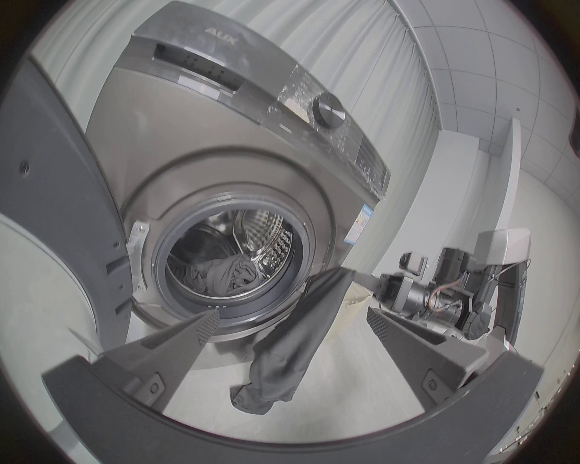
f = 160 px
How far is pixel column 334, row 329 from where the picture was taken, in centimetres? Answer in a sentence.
I'd estimate 78.3 cm.
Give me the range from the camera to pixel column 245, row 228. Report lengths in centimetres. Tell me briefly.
57.6 cm or so.
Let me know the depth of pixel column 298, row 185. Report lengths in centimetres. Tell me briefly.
Somewhere near 27.0 cm.
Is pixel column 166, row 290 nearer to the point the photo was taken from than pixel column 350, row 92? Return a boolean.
true
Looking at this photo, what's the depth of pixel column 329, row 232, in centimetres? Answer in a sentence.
That's 36.6 cm.
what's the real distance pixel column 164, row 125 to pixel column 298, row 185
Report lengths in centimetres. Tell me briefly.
approx 21.7 cm
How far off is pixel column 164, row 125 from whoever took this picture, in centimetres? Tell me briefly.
Depth: 12.9 cm.
